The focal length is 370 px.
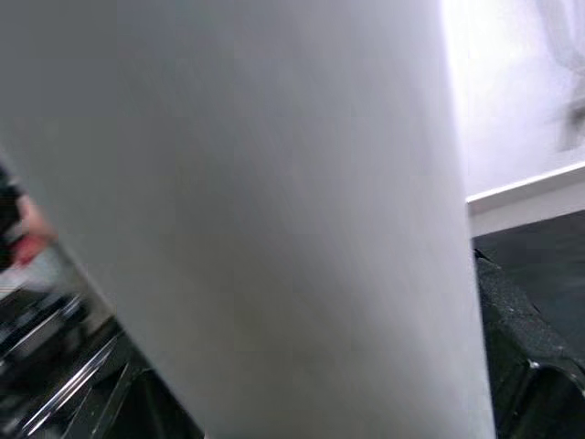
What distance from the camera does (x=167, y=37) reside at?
0.037 meters

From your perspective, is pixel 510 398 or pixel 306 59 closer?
pixel 306 59

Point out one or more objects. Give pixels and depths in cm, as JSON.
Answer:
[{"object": "leg", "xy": [275, 209], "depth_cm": 4.4}]

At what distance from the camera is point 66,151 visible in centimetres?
3.9

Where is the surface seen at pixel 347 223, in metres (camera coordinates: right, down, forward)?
(0.007, 0.001, 0.045)

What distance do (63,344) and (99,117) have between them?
0.183 metres

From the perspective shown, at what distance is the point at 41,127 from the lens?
44mm

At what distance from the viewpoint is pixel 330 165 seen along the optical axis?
0.043m

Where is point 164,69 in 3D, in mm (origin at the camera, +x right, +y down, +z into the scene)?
(-13, -15, 38)

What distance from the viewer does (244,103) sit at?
40 millimetres

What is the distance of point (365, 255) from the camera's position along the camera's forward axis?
47 mm

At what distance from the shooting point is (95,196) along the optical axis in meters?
0.042

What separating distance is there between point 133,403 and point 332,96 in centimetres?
5.8

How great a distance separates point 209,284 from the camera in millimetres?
48

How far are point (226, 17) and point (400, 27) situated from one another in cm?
1.8
